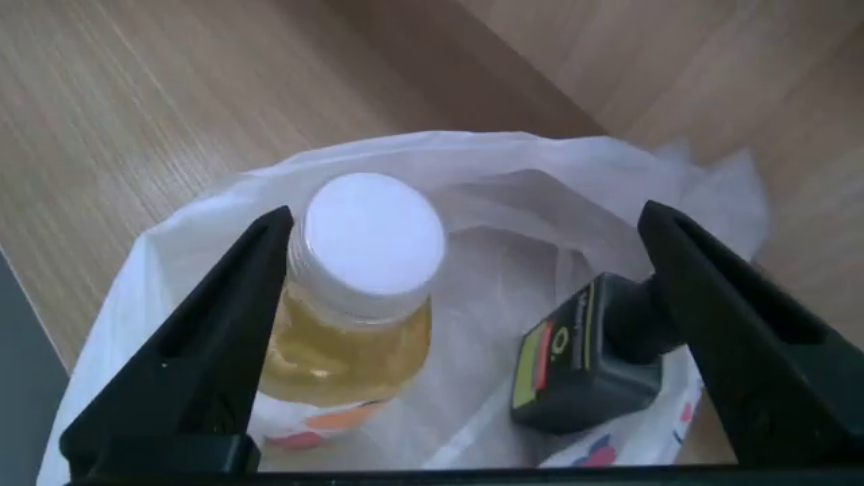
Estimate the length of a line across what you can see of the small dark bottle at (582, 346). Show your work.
True size ≈ 5.9 cm
Edge pixels: (564, 304), (614, 417)
Size in pixels = √((614 − 564)² + (417 − 304)²) = 124 px
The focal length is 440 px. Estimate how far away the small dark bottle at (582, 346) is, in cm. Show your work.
Depth = focal length × true size ÷ size in pixels = 440 × 5.9 ÷ 124 = 20.9 cm
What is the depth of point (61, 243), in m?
0.260
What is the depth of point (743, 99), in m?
0.341
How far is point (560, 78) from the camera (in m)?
0.441
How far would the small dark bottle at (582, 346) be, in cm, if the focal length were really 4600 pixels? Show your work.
Depth = focal length × true size ÷ size in pixels = 4600 × 5.9 ÷ 124 = 218.9 cm
